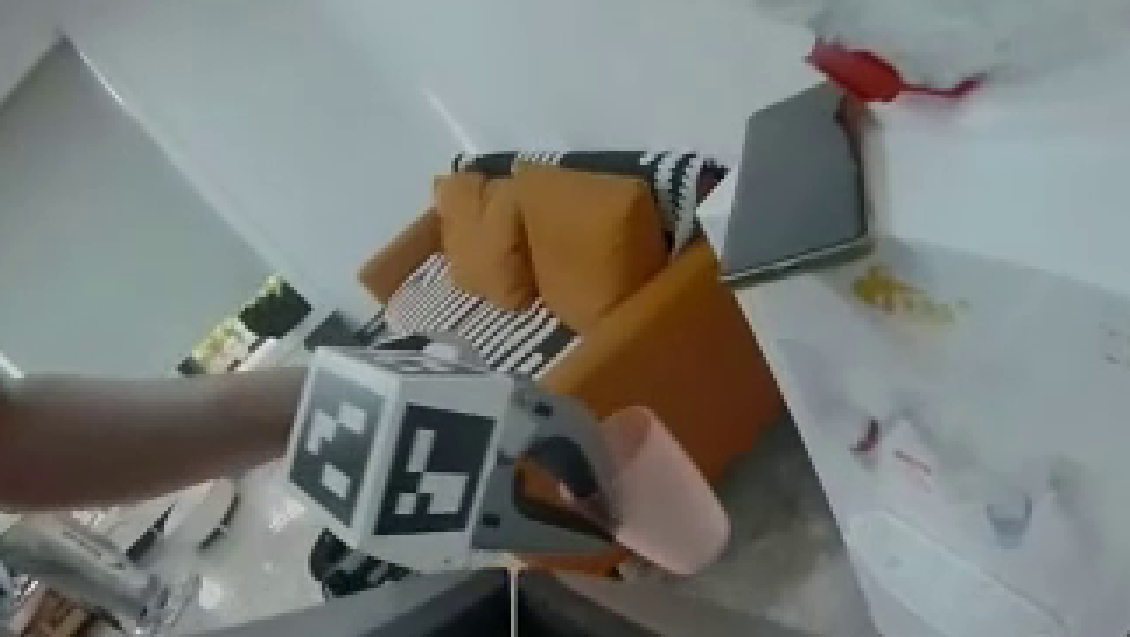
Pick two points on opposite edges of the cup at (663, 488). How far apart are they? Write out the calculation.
Real size ≈ 6.4 cm
Edge pixels: (608, 530), (695, 465)
Size in pixels = sqrt((695 - 608)^2 + (530 - 465)^2) = 109 px
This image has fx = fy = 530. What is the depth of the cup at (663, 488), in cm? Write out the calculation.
Distance from the camera = focal length * real size / size in pixels = 530 * 6.4 / 109 = 31.1 cm
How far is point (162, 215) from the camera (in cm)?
262.9
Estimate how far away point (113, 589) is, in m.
1.944
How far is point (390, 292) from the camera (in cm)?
227.8
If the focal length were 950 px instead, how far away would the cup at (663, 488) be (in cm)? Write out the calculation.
Distance from the camera = focal length * real size / size in pixels = 950 * 6.4 / 109 = 55.8 cm
